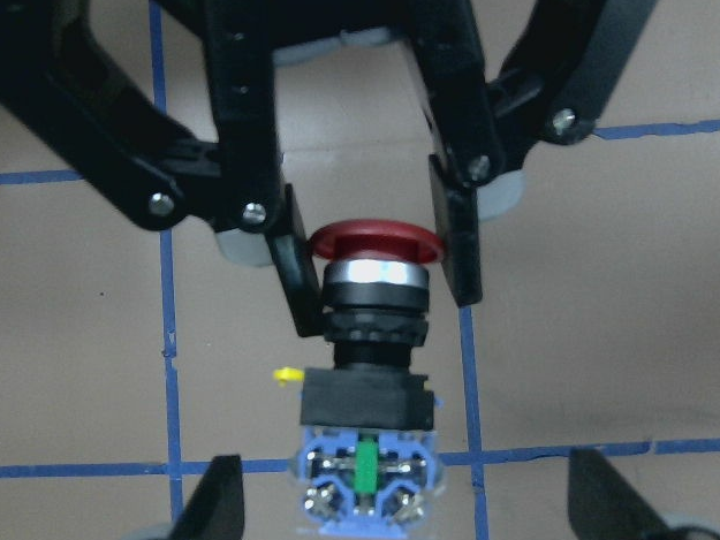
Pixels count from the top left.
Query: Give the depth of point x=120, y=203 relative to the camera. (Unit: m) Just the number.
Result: 0.116
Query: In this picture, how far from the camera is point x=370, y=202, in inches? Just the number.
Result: 17.0
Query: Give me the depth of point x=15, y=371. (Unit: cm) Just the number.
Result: 44.8
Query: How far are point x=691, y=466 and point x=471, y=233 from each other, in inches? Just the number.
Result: 14.9
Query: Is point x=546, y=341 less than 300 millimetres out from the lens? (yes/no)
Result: No
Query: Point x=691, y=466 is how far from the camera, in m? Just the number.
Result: 0.400
